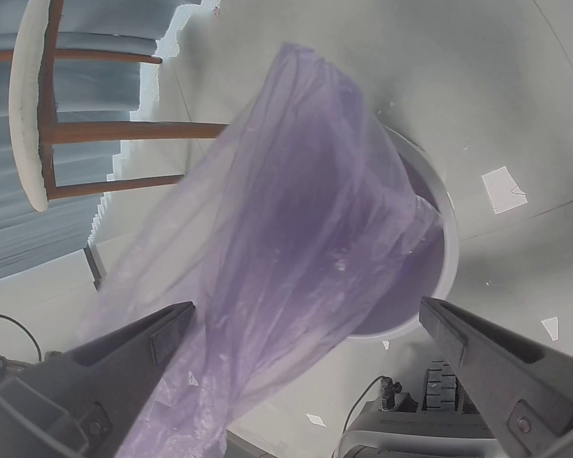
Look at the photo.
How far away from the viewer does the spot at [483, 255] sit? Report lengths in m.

0.332 meters.

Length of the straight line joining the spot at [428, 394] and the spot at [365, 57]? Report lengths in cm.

58.6 centimeters.

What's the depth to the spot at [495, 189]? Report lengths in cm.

29.1 centimeters.

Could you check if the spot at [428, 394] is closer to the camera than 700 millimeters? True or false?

True.

